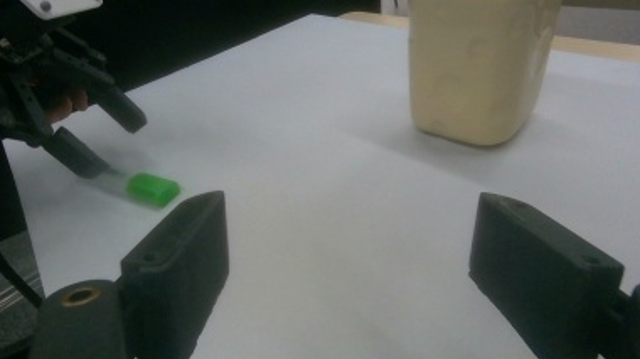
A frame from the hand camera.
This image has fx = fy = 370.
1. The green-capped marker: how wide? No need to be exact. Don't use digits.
twenty-two millimetres
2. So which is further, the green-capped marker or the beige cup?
the green-capped marker
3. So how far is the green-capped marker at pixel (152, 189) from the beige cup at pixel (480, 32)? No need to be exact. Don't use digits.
two hundred sixty-four millimetres
